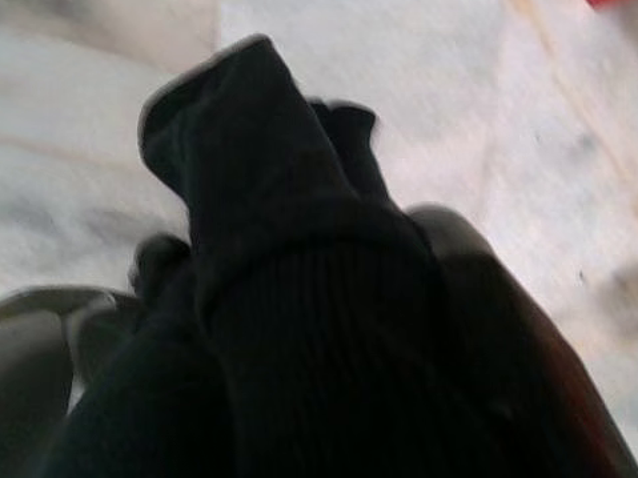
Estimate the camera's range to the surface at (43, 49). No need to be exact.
Close to 55 centimetres.
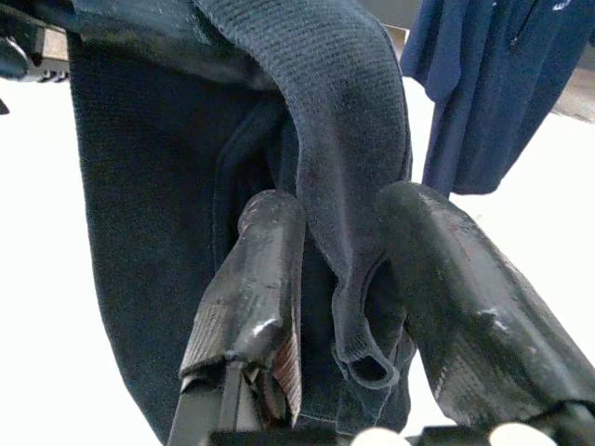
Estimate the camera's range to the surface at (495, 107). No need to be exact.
Close to 69 centimetres.
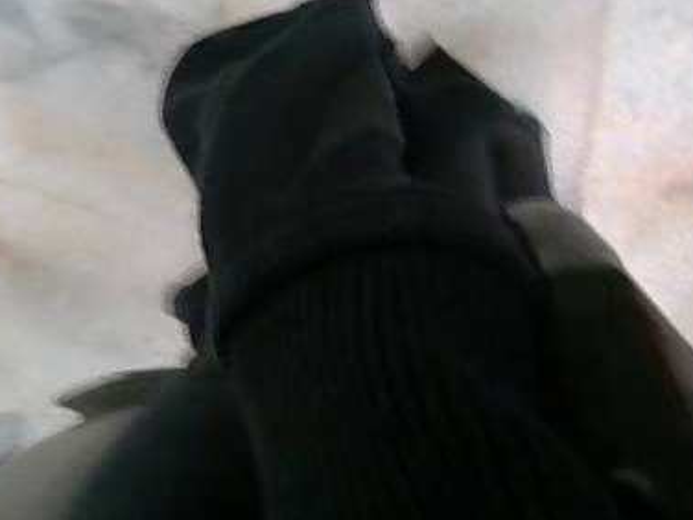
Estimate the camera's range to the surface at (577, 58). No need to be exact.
Close to 61 centimetres.
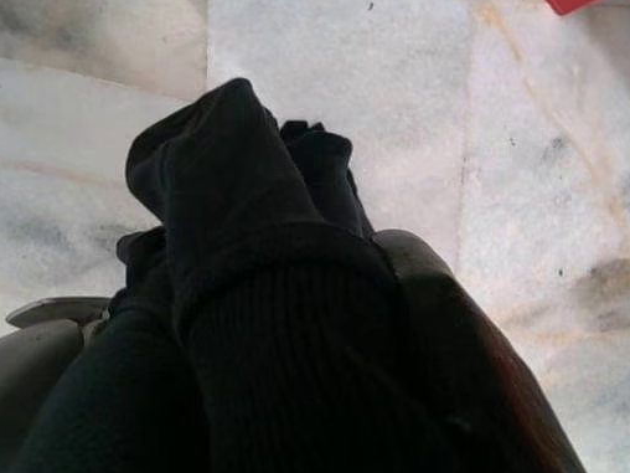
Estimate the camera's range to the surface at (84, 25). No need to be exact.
Close to 55 centimetres.
